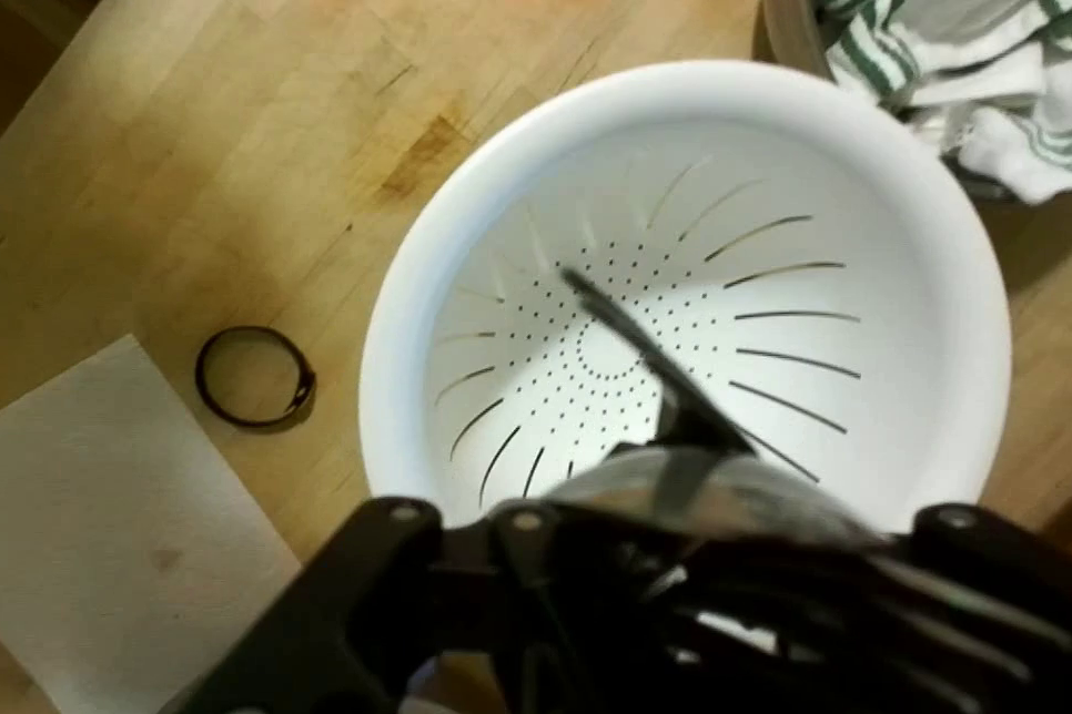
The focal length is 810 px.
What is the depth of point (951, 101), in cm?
38.7
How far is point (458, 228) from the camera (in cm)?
30.4
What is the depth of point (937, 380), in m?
0.356
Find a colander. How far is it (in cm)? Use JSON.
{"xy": [731, 192], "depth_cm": 37.2}
